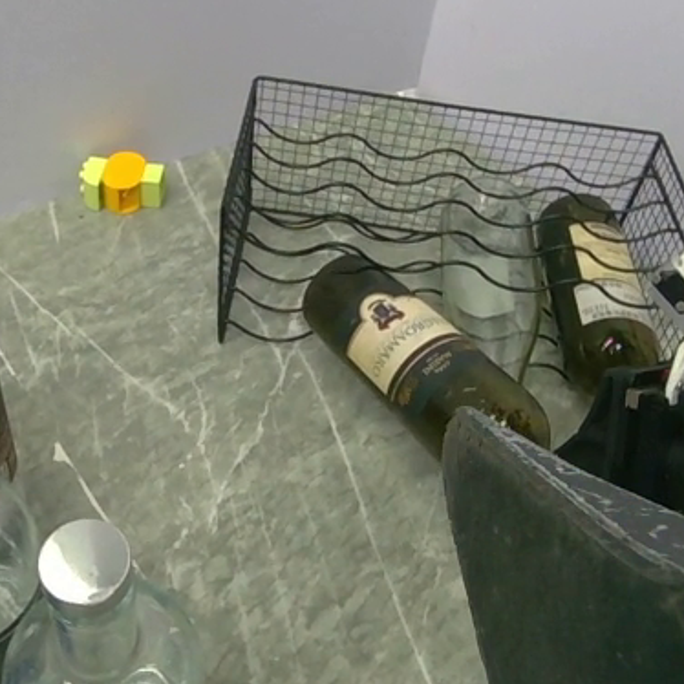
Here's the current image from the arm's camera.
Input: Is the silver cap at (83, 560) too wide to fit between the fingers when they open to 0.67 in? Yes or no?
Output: yes
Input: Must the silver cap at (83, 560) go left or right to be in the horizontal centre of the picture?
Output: right
